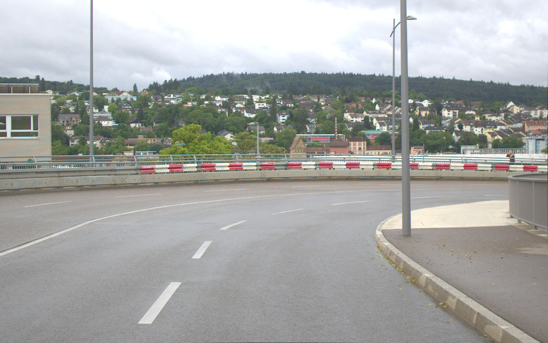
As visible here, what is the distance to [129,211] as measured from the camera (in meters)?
25.7

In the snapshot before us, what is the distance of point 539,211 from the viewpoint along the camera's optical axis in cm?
1925

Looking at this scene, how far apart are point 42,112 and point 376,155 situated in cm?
2651

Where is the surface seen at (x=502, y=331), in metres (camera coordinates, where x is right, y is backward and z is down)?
(1.95, -8.27, 1.37)

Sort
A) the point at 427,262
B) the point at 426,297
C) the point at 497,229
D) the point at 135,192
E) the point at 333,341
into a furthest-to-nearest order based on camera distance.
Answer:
the point at 135,192
the point at 497,229
the point at 427,262
the point at 426,297
the point at 333,341

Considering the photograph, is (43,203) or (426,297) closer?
(426,297)

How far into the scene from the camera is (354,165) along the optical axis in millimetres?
50024

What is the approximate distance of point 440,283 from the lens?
11.4m

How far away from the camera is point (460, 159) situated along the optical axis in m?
57.5

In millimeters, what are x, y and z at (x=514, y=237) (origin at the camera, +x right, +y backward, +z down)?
(4426, -17851, 1255)

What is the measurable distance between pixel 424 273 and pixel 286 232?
27.8 ft

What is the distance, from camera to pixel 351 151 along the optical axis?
50187mm

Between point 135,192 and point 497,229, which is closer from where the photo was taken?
point 497,229

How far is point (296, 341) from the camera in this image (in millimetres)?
8294

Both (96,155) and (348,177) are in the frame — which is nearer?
(96,155)

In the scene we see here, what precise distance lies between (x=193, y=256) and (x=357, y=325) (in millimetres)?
6568

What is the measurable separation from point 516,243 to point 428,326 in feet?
25.5

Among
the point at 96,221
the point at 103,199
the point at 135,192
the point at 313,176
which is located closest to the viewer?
the point at 96,221

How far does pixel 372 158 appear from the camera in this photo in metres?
51.0

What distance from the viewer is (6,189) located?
31842mm

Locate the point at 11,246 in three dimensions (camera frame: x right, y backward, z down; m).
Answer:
(-4.38, -16.44, 1.30)

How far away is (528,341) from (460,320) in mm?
2389

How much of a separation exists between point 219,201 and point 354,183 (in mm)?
15869
